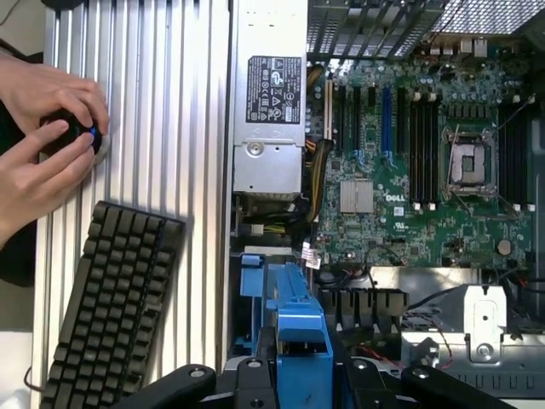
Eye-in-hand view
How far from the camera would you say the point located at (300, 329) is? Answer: 0.114 meters
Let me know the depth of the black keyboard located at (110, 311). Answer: 0.437 meters
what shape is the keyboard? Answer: long, flat rectangle
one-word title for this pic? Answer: Workbench
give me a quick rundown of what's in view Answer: An open Dell computer sits on the right, with its green motherboard and a metal power supply exposed. On the left, a person's hands hold a small dark object over a ribbed metal surface with a black keyboard on it. A blue and black gripper reaches in from the bottom.
